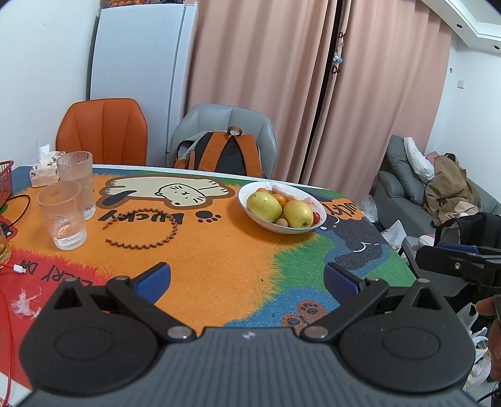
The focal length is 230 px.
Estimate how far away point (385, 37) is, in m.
1.315
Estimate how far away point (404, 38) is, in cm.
131.7
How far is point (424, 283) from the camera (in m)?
0.077
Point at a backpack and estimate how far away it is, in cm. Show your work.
Position in the image: (232, 151)
Opposite edges: (179, 144), (259, 153)
Size in the image = √((259 − 179)² + (153 − 144)²) = 81 px
Actual size ≈ 34.3 cm
Depth = focal length × actual size ÷ size in the image = 230 × 34.3 ÷ 81 = 97.4 cm
